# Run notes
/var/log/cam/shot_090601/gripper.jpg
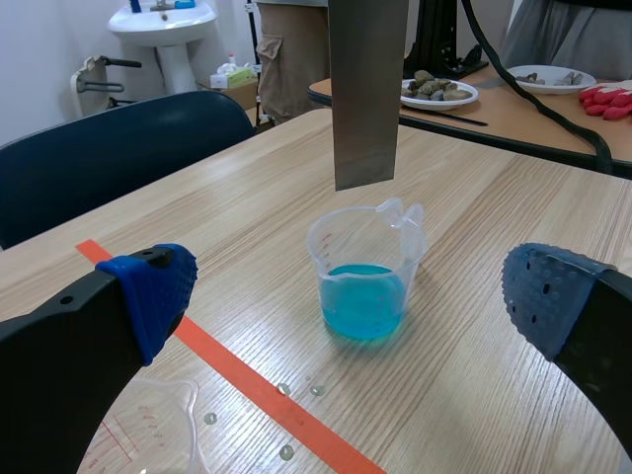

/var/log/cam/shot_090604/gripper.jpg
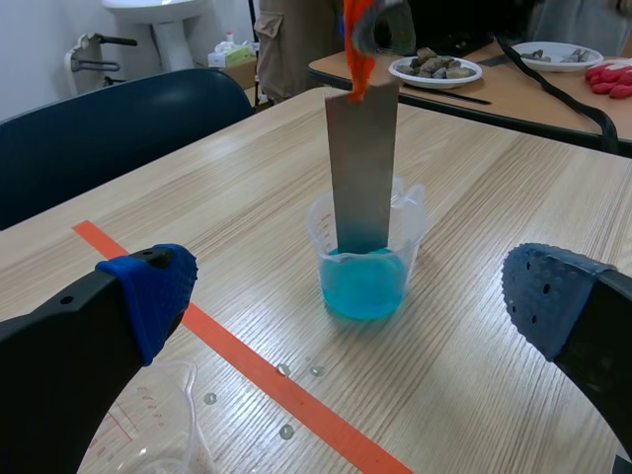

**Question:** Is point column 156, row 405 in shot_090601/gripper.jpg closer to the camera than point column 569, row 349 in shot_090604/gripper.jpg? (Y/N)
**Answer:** N

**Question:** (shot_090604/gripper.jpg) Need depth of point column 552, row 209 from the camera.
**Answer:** 442 millimetres

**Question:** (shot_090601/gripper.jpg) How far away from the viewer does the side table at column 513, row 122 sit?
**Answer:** 696 millimetres

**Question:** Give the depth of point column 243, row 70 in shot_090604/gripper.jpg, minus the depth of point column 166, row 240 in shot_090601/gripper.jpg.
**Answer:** 1685 millimetres

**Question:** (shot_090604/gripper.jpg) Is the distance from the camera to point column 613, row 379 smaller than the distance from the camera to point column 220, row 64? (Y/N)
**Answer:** Y

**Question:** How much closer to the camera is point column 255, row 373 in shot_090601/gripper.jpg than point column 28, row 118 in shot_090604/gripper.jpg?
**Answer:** 225 millimetres

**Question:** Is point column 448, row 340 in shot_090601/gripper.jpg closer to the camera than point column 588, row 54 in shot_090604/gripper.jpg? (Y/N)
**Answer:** Y

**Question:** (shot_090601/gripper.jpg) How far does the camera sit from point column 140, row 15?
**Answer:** 2256 millimetres

